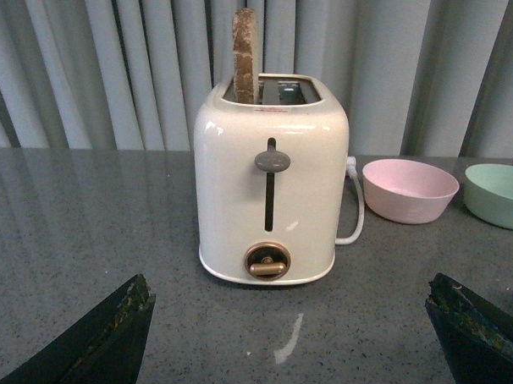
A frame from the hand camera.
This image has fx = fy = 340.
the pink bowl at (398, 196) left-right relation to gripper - right
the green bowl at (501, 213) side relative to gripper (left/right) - right
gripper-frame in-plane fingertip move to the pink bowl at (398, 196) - 16 cm to the right; 11 cm down
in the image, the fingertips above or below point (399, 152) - below
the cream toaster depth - 22 cm
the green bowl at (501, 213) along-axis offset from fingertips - 26 cm
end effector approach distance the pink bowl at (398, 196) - 26 cm
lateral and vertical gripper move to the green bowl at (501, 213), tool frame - 29 cm to the right; 13 cm down
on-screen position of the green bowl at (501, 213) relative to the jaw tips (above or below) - above
